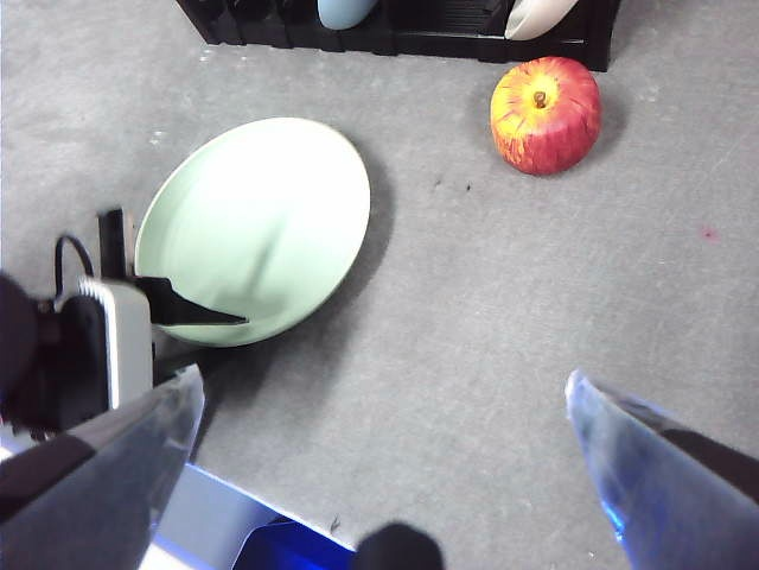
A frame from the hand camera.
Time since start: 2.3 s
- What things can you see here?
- I can see a pale green plate, a red and yellow apple, a black rack with a couple of items in it, something blue at the bottom, and robot gripper parts.
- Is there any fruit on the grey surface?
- Yes, there is a red and yellow apple on it.
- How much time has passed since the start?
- 2.3 seconds
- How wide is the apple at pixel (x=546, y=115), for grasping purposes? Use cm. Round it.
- ~7 cm
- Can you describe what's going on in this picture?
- A camera looks down on a grey surface, with a robot gripper's jaws showing at the lower edges. Another dark gripper on the left is at the edge of a pale green plate, which looks tilted. A red and yellow apple sits near the top, close to a black rack holding a couple of items.
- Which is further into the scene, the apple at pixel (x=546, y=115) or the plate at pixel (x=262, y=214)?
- The plate
